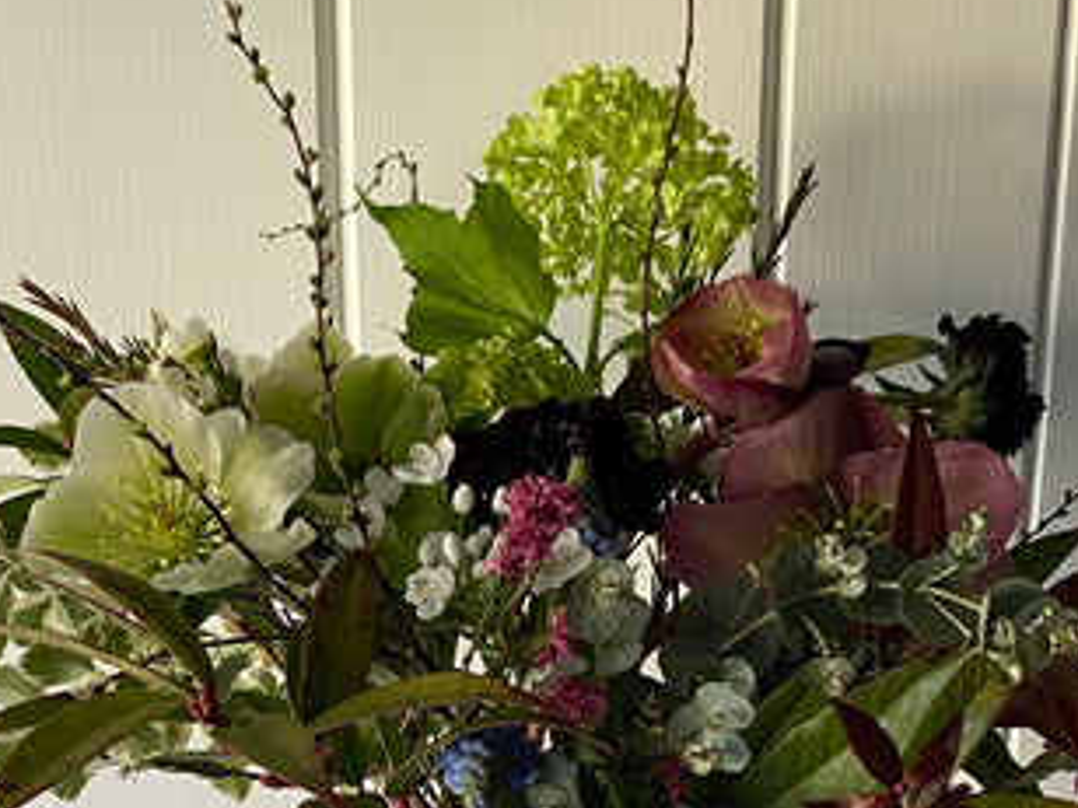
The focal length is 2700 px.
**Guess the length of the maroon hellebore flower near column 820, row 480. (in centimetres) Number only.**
8.5

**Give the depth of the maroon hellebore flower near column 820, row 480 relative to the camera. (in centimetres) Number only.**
67.8

